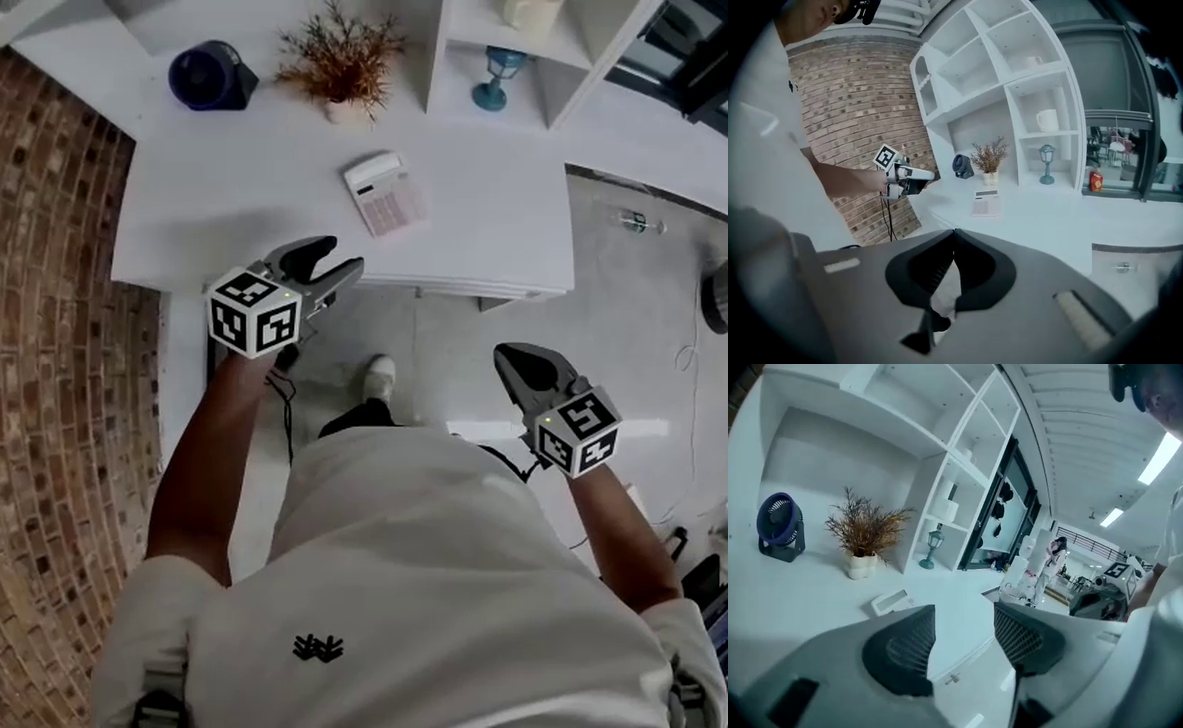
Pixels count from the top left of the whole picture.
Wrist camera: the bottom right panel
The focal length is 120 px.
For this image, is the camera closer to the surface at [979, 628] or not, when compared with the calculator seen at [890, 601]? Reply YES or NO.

NO

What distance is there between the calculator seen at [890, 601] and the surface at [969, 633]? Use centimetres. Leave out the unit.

23.4

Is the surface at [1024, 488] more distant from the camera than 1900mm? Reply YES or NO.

YES

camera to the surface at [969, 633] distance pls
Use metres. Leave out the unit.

0.307

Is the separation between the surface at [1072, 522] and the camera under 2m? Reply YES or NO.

NO

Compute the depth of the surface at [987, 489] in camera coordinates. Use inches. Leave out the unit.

23.3

